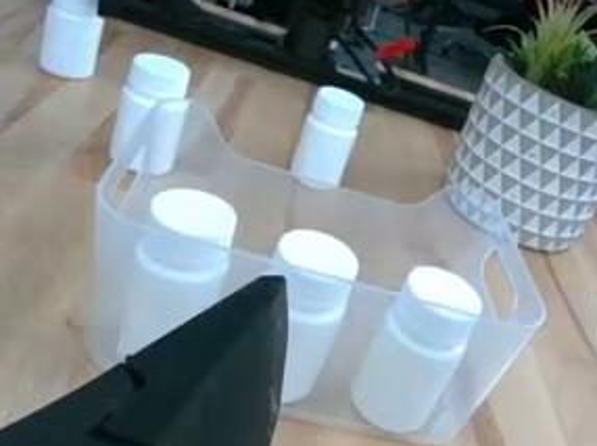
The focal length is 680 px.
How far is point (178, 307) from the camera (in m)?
0.273
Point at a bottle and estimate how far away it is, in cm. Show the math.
Position in the image: (416, 353)
Edge pixels: (376, 426), (457, 275)
Apparent span = sqrt((457 - 376)**2 + (426 - 275)**2) = 171 px
Real span ~ 7.8 cm
Distance = focal length * real span / apparent span = 680 * 7.8 / 171 = 31.0 cm
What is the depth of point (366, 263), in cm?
43.8
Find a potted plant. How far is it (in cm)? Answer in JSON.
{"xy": [564, 94], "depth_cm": 52.5}
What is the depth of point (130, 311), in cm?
27.5
